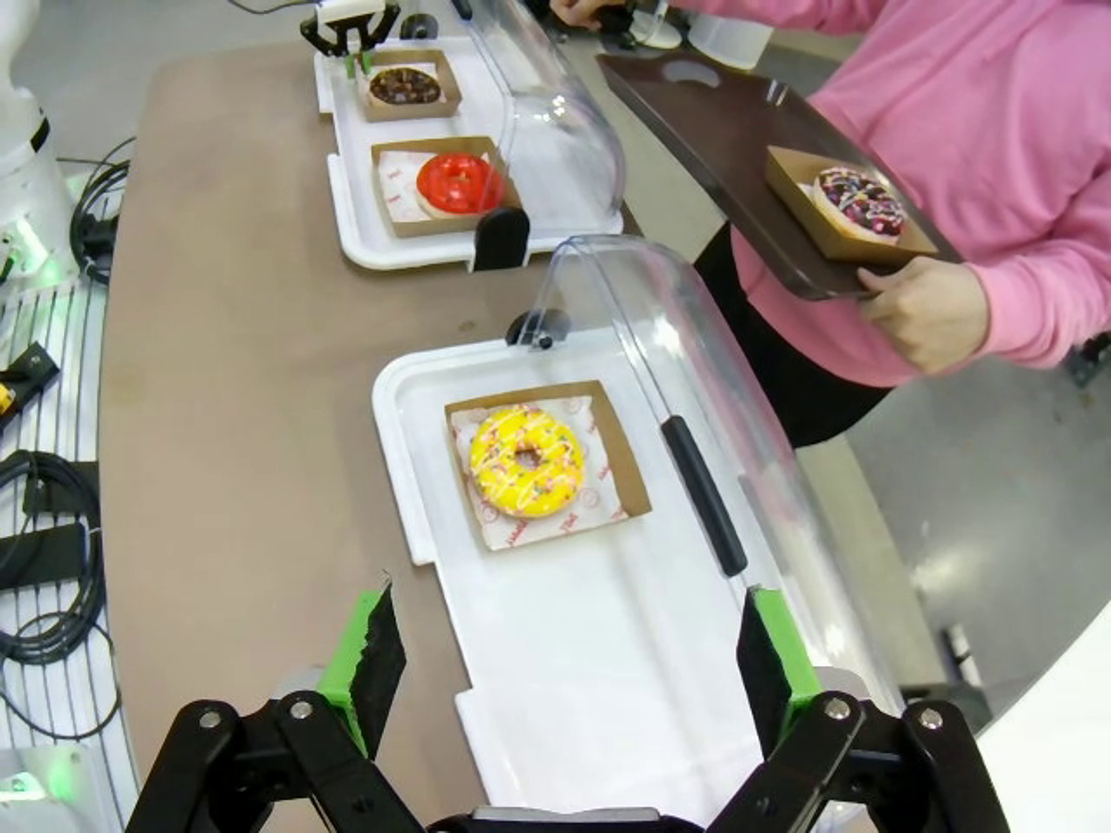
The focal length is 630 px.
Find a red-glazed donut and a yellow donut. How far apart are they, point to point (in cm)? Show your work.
Red-glazed donut: pixel (460, 183), depth ≈ 63.1 cm
Yellow donut: pixel (526, 455), depth ≈ 50.1 cm
Offset across the image ≈ 29.6 cm
Depth offset = 63.1 - 50.1 = 13.0 cm
Straight-line distance = √(offset across the image² + depth offset²) = √(29.6² + 13.0²) = 32.3 cm
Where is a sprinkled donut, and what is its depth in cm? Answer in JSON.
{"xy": [851, 198], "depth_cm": 45.4}
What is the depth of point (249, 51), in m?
0.734
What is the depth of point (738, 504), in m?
0.343
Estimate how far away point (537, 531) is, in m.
0.497
